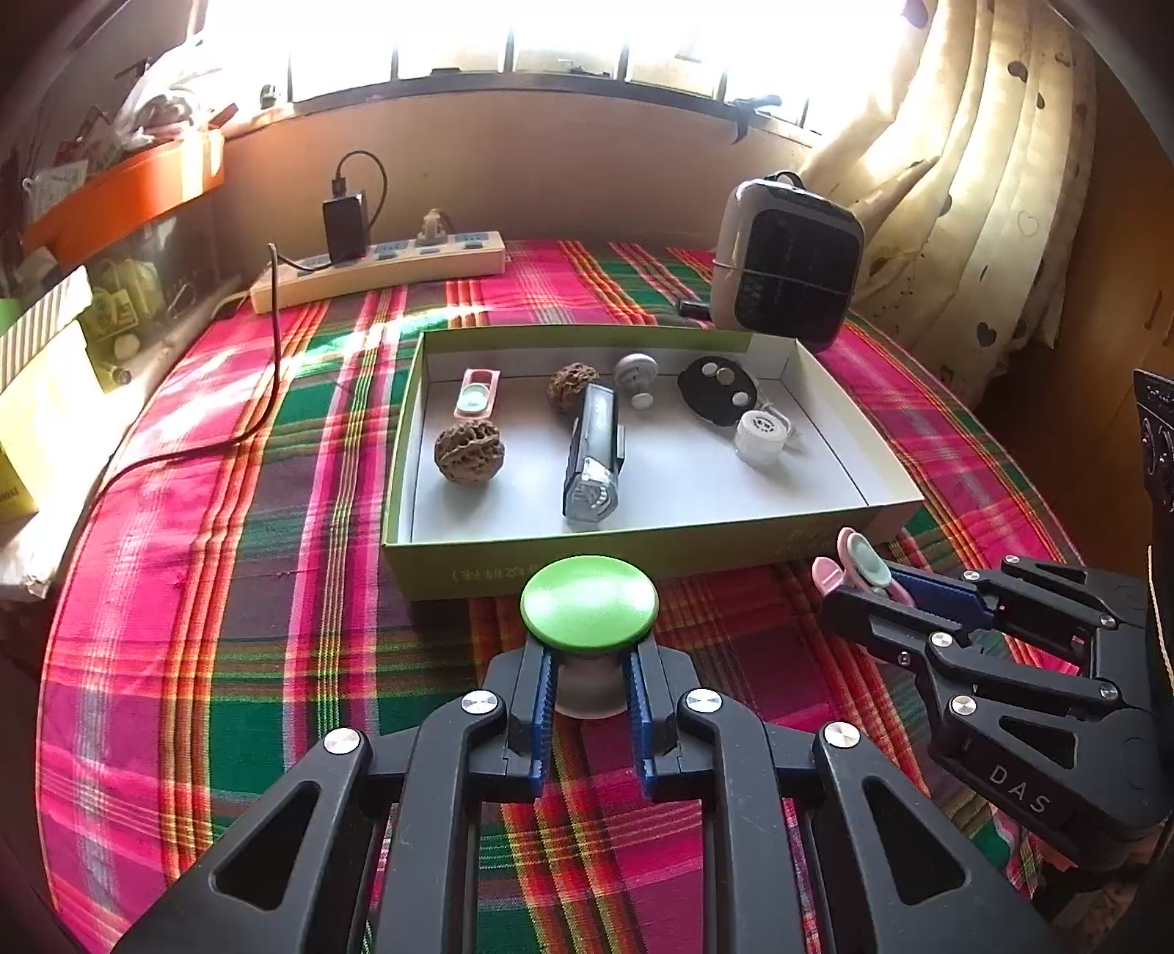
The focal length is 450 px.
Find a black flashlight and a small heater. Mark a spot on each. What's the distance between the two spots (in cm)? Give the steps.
Black flashlight: pixel (593, 456), depth ≈ 18.2 cm
Small heater: pixel (789, 272), depth ≈ 28.1 cm
Difference in the image plane ≈ 21.1 cm
Depth difference = 28.1 − 18.2 = 9.9 cm
Straight-line distance = √(difference in the image plane² + depth difference²) = √(21.1² + 9.9²) = 23.3 cm
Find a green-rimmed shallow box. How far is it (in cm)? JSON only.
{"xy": [514, 569], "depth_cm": 15.3}
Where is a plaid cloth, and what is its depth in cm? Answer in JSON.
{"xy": [221, 558], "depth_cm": 15.8}
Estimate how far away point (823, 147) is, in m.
0.398
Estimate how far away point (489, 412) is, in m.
0.208
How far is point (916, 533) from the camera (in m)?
0.215
